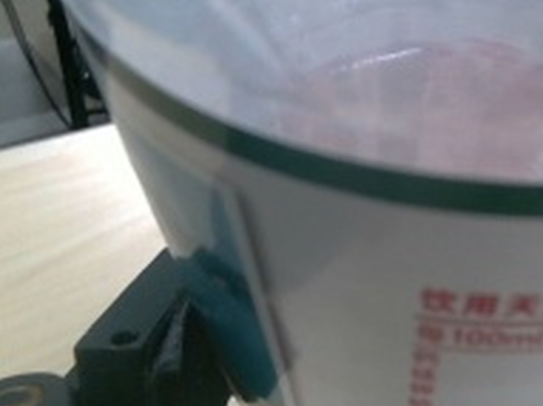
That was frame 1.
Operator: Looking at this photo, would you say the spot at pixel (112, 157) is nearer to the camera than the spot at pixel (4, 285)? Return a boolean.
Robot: False
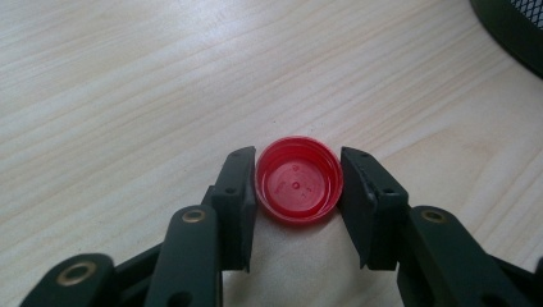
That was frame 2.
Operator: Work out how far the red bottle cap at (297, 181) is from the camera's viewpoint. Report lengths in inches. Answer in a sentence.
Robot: The red bottle cap at (297, 181) sits about 3.8 inches away.
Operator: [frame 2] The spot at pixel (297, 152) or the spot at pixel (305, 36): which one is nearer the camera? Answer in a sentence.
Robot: The spot at pixel (297, 152) is nearer.
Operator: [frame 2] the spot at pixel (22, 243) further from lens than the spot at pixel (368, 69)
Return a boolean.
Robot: False
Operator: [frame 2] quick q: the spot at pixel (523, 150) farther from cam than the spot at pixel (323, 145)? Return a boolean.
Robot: True
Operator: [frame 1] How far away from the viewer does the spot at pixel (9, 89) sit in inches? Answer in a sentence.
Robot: I'd say 70.1 inches.
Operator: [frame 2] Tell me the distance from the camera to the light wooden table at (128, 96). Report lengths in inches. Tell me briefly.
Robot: Maybe 5.2 inches.
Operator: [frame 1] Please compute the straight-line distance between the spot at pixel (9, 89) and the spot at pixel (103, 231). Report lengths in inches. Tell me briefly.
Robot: Close to 62.6 inches.
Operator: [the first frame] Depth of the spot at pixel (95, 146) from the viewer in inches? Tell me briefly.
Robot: 15.8 inches, roughly.
